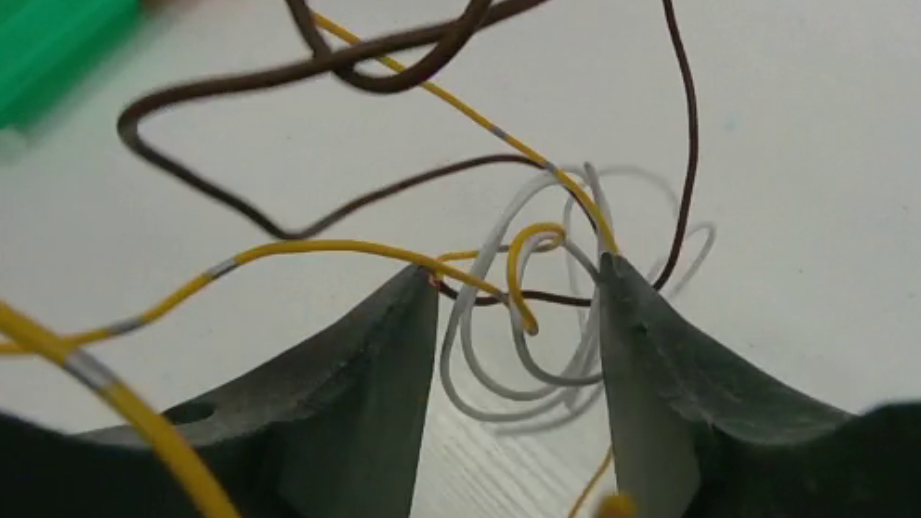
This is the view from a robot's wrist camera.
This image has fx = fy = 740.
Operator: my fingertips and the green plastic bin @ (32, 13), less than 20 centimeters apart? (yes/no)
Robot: No
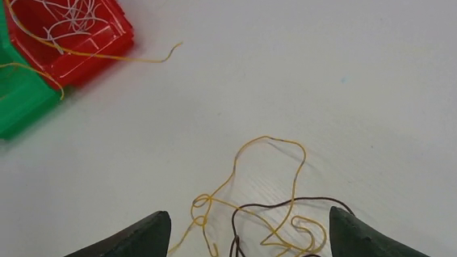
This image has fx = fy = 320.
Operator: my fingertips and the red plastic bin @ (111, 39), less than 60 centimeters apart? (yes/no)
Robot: Yes
